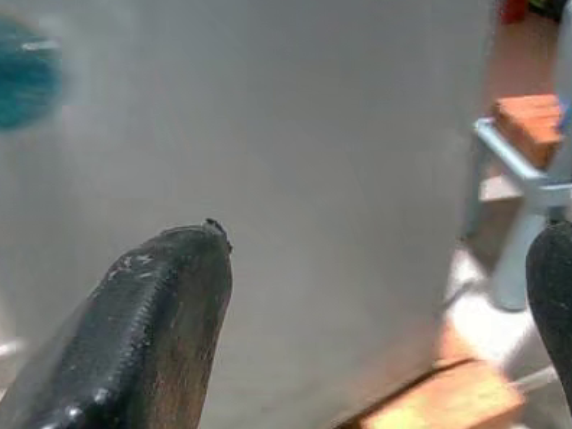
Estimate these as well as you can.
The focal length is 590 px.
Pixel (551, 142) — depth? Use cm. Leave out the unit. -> 100.9
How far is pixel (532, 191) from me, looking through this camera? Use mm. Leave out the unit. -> 1053
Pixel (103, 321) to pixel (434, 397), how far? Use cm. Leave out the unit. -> 79.0
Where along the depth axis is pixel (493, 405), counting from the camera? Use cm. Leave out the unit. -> 77.3
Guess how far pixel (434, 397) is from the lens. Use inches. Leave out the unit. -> 31.0
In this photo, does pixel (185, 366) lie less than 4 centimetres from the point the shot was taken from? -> no
